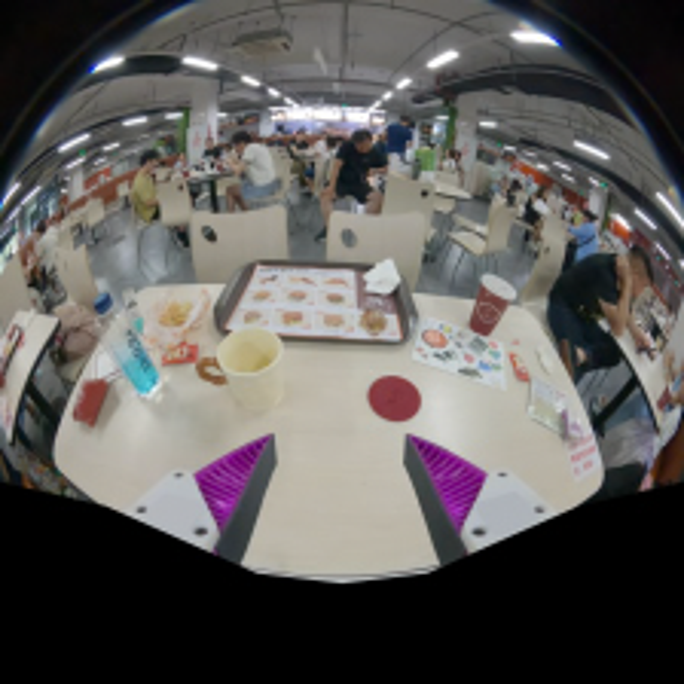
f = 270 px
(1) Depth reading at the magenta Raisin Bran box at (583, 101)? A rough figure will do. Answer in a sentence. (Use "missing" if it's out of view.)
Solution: missing
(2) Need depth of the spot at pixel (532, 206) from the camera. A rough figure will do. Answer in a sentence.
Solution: The spot at pixel (532, 206) sits about 290 cm away.
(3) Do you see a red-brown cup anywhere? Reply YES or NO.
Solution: YES
